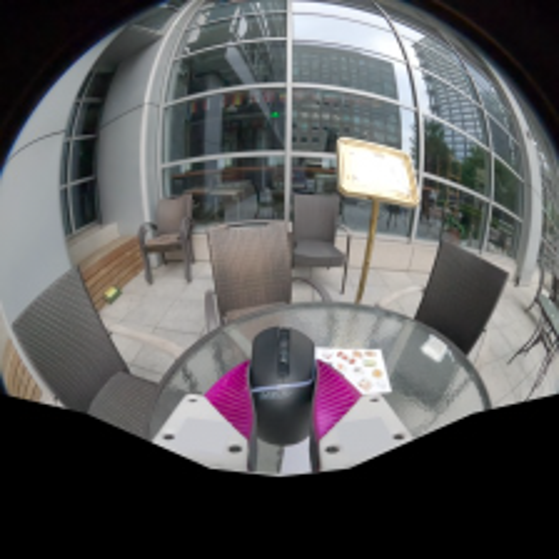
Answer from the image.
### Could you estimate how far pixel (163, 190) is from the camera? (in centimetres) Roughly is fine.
263 centimetres

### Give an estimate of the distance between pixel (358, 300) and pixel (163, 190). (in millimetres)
2914 millimetres

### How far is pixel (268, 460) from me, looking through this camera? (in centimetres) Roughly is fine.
30 centimetres

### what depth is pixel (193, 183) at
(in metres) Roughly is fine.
2.70 metres

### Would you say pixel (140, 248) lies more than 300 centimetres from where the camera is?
Nope

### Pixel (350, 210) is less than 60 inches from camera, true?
Nope

